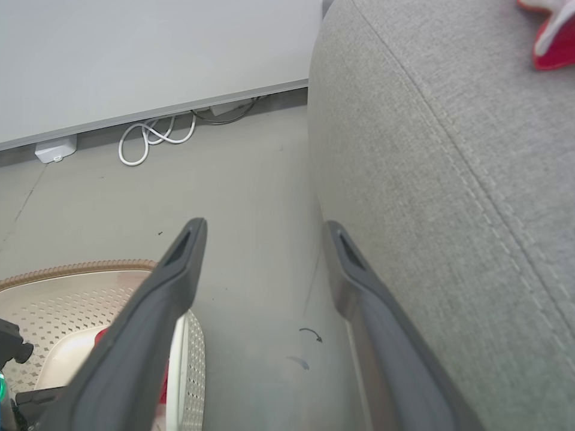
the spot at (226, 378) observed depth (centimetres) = 38.5
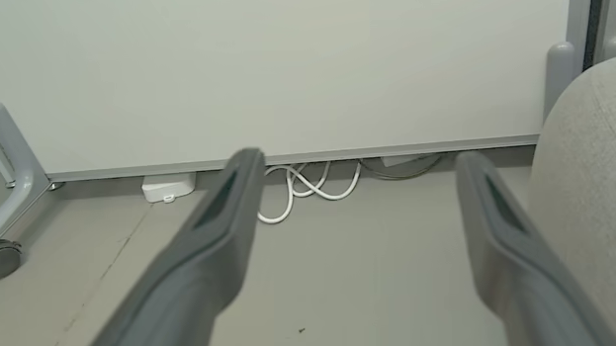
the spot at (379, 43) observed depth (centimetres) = 70.5
